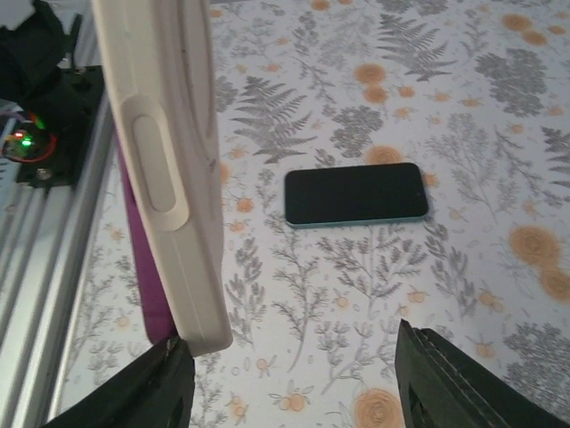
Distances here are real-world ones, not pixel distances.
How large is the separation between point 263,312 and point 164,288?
274 mm

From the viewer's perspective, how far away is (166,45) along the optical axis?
0.233 feet

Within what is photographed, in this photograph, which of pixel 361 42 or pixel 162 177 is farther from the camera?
pixel 361 42

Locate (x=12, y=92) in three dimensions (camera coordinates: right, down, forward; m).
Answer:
(-0.281, -0.125, 0.399)

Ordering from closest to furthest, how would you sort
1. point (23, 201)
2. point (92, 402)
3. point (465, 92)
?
point (92, 402), point (23, 201), point (465, 92)

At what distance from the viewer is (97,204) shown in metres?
0.432

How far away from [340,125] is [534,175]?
220mm

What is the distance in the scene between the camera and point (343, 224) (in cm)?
38.8

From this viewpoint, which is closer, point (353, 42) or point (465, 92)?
point (465, 92)

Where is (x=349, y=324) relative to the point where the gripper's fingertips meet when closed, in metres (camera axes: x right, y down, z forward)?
(0.053, 0.063, 0.243)

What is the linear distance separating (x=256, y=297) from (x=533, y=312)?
249 millimetres

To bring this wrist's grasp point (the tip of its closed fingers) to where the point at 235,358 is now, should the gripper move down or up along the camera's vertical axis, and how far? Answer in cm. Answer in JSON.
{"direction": "down", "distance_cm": 9.1}

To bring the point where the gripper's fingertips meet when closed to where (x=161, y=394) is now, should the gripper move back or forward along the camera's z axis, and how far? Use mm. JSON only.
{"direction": "back", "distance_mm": 19}

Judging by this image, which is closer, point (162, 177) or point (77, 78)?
point (162, 177)

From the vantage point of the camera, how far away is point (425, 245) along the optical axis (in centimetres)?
37.1

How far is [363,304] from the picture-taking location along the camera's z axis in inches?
13.61

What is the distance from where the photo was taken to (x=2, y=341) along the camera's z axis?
35.4cm

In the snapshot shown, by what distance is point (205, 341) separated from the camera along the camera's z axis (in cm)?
9.3

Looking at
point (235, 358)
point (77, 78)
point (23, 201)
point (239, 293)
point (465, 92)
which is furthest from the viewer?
point (77, 78)

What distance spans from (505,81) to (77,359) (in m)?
0.572

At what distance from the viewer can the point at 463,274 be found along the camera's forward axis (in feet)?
1.156

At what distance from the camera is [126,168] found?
7.7 centimetres

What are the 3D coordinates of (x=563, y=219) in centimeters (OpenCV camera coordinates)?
(27.9, 0.6, 37.3)

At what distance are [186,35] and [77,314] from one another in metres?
0.354

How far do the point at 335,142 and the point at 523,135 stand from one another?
0.216m

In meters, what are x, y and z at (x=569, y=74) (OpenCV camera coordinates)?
(0.364, -0.178, 0.477)

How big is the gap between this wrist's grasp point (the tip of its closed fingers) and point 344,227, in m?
0.299
